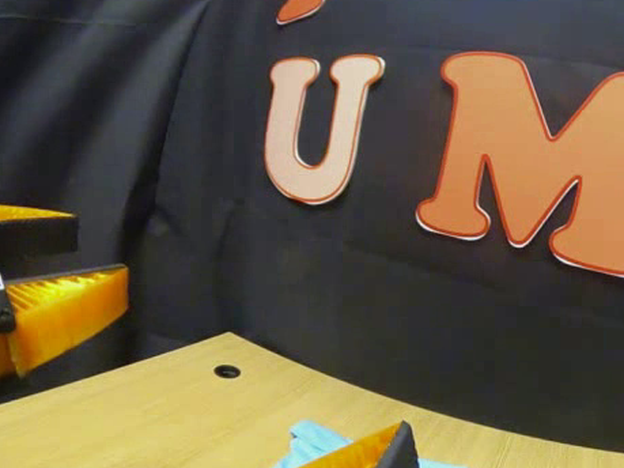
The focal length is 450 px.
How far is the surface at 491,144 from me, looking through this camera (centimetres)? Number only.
54.4
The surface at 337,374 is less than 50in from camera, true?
Yes.
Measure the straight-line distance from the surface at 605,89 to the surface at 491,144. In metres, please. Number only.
0.180
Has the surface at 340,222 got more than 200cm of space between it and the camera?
No.
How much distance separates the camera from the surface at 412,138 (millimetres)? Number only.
628
